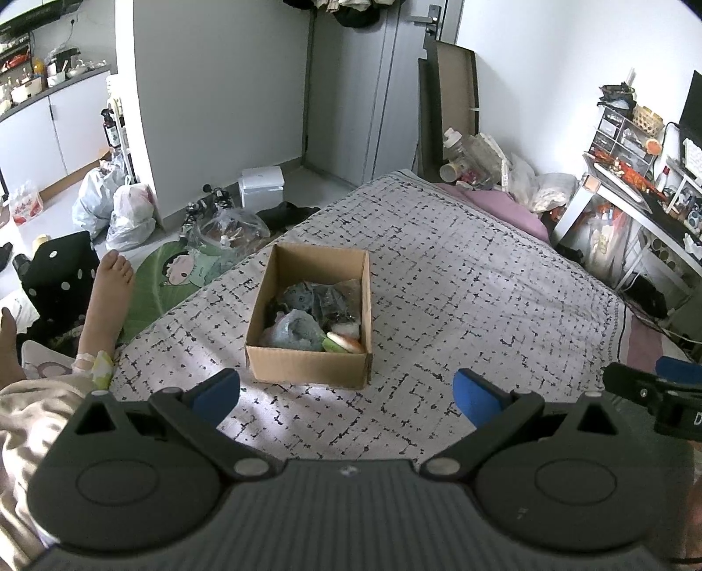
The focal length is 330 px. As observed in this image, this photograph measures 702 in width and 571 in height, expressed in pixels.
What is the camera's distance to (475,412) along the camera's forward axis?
0.111 m

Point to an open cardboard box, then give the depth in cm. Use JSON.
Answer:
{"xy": [306, 366], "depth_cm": 38.8}

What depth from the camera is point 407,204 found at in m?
0.766

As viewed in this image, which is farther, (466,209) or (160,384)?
(466,209)

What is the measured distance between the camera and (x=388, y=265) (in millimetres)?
625

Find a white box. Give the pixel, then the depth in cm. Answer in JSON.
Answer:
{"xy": [260, 187], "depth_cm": 138.5}

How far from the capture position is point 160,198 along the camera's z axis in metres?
1.228

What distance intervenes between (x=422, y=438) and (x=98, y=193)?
157.2 centimetres

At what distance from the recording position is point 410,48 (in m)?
1.062

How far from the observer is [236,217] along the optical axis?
129.4cm

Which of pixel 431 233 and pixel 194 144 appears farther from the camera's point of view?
pixel 194 144

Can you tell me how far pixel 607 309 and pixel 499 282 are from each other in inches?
12.23

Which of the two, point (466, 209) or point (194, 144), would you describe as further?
point (194, 144)

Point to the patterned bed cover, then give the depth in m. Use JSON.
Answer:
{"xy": [461, 281], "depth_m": 0.611}

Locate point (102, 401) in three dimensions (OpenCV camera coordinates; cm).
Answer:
(-6.9, 3.0, 6.9)

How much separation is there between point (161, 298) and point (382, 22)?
1452 millimetres

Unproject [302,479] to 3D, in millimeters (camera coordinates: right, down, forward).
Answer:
(-9, 36, 56)

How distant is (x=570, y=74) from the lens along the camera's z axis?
72.5 centimetres

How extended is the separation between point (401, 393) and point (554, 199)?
2.526 feet

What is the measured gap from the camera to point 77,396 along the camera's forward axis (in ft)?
1.015
